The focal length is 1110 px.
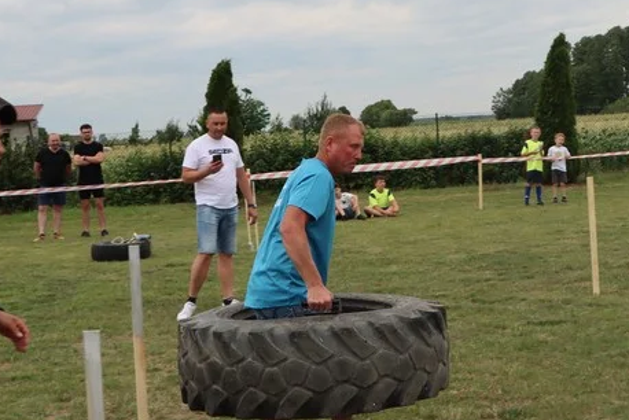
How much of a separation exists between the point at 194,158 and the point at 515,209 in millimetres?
11902

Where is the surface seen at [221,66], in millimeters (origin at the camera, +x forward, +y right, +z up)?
(28235, -2299, 3605)

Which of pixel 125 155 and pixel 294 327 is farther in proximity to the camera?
pixel 125 155

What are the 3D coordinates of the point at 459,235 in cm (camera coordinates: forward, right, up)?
(1621, 213, -38)

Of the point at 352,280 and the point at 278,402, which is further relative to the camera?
the point at 352,280

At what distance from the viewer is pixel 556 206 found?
68.0ft

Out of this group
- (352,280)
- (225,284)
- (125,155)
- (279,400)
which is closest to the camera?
(279,400)

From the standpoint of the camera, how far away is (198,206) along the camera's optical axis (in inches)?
390

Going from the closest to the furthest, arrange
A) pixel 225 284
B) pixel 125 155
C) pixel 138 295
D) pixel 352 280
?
pixel 138 295
pixel 225 284
pixel 352 280
pixel 125 155

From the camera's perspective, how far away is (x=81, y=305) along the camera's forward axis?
11.1 meters

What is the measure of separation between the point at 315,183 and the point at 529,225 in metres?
12.2

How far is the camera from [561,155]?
21588 millimetres

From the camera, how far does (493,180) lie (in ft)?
99.2

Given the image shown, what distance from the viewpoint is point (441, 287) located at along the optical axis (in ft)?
35.9

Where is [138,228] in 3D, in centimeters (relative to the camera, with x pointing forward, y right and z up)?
(2213, -339, -35)

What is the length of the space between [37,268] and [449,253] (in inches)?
211

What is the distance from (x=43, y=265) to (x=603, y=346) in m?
9.45

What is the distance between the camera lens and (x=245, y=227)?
20.0m

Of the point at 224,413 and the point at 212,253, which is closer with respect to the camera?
the point at 224,413

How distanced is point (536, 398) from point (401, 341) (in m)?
1.83

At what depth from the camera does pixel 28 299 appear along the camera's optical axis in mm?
11835

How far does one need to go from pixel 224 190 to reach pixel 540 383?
12.6ft

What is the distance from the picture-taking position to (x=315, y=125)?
33.6m
